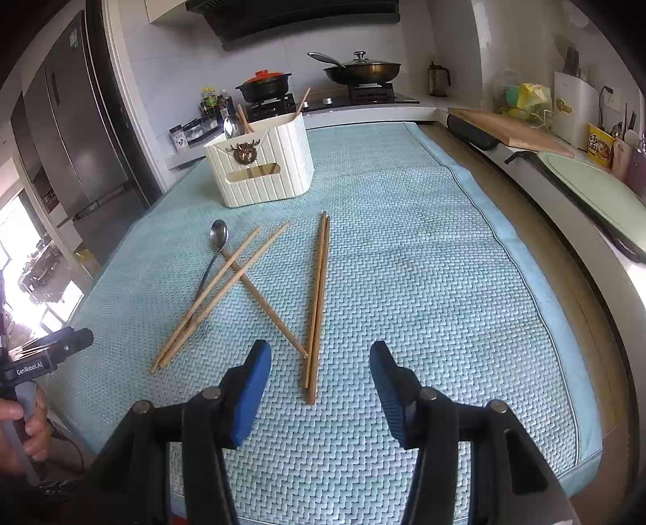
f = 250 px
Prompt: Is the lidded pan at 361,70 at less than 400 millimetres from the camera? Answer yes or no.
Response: no

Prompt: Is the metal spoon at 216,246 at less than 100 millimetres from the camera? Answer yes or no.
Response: no

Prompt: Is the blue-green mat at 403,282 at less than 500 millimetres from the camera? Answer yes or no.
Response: yes

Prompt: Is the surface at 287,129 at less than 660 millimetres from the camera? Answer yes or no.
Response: yes

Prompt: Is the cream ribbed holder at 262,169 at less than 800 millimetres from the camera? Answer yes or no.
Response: yes

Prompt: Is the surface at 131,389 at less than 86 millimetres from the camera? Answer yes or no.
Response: no

